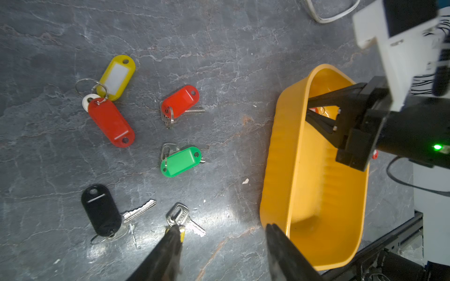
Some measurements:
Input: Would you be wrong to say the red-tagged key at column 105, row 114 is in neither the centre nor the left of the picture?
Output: Yes.
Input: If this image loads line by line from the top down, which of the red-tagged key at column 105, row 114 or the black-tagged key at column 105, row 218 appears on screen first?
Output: The red-tagged key.
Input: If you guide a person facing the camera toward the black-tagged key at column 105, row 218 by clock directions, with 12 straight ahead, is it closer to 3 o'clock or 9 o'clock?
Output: 3 o'clock.
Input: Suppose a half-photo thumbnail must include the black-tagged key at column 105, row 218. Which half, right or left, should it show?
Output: Left.
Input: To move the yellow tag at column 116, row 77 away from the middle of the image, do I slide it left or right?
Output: Left.
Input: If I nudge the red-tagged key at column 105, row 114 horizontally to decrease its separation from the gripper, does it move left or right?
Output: Right.
